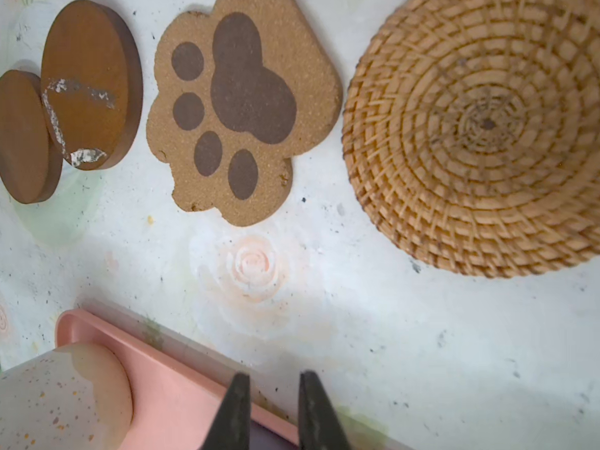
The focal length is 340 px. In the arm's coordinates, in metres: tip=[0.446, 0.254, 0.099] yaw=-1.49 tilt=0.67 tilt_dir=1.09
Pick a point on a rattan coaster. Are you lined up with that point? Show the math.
Rattan coaster: pixel (522, 110)
Spot straight below the gripper: (364, 290)
Gap right in the image ≈ 0.055 m
Gap up in the image ≈ 0.074 m
Image right, in the arm's axes = (cos(yaw), sin(yaw)) = (cos(-1.49), sin(-1.49)) = (0.081, -0.997)
Image up, in the arm's axes = (-sin(yaw), cos(yaw)) = (0.997, 0.081)
Move = gap right · image right + gap up · image up = 0.055 · (0.081, -0.997) + 0.074 · (0.997, 0.081) = (0.078, -0.049) m
Goal = tip + move = (0.446, 0.254) + (0.078, -0.049) = (0.524, 0.205) m
Length of the move = √(0.078² + (-0.049)²) = 0.092 m
Lined up (within 0.02 m)? 0.092 ≥ 0.02, so no
